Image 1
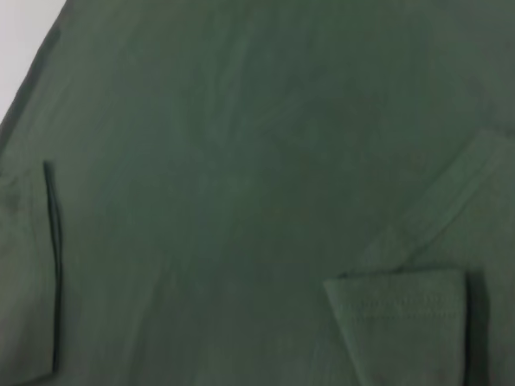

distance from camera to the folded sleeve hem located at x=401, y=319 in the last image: 10 inches
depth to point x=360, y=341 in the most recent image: 10 inches
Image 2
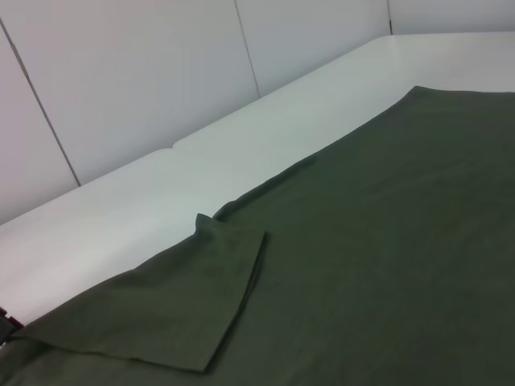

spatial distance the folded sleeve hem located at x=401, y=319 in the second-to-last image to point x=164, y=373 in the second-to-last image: 5 inches
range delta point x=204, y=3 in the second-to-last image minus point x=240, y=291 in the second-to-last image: 6 inches
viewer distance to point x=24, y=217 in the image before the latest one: 16 inches
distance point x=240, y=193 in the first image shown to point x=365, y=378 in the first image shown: 5 inches
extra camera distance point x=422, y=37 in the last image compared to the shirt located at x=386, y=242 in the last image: 23 inches
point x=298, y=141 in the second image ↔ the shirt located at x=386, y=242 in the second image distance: 12 inches
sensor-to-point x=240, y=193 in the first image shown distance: 13 inches
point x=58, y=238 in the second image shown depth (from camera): 25 inches
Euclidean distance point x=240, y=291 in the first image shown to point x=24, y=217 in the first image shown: 9 inches
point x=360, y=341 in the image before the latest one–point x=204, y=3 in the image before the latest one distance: 12 inches
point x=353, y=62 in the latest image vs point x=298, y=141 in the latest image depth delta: 11 inches
